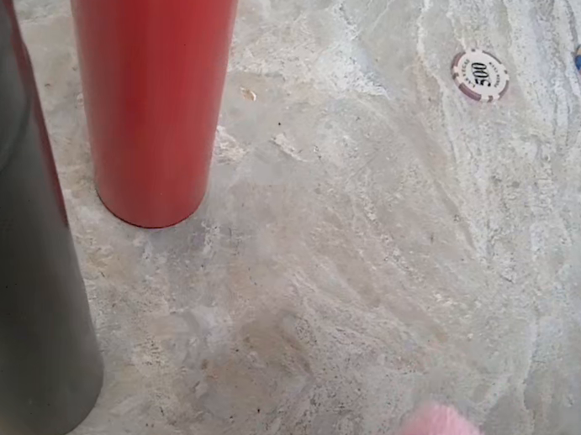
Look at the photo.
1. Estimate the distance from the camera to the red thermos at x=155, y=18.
19.7 centimetres.
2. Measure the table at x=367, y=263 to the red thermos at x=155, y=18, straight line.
18.2 centimetres.
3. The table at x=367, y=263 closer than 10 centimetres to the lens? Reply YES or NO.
NO.
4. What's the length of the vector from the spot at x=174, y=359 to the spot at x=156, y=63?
13.6 centimetres.
